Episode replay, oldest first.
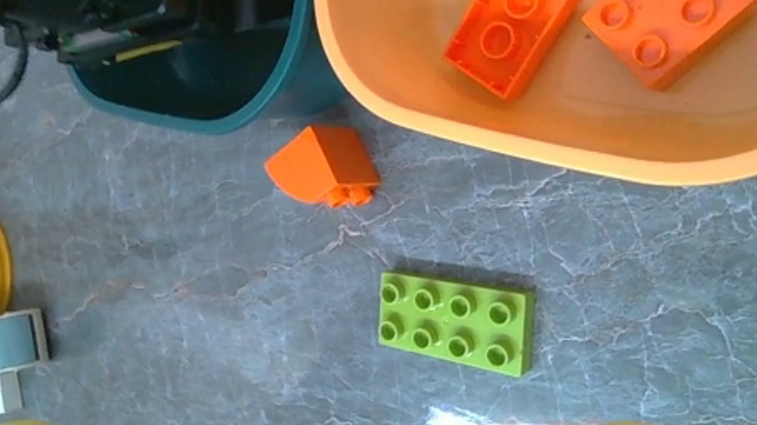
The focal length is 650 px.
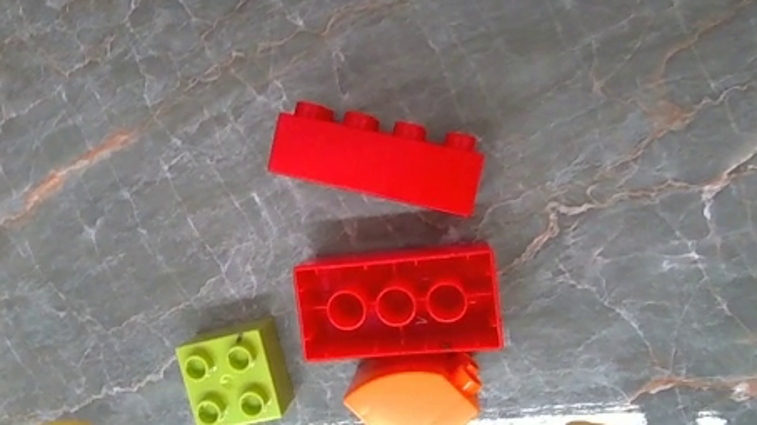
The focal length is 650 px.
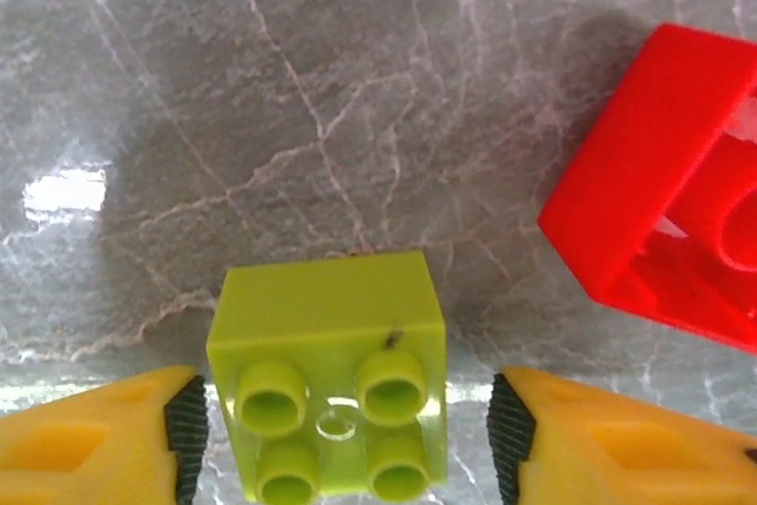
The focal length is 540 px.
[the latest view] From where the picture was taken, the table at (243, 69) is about 7 centimetres away.
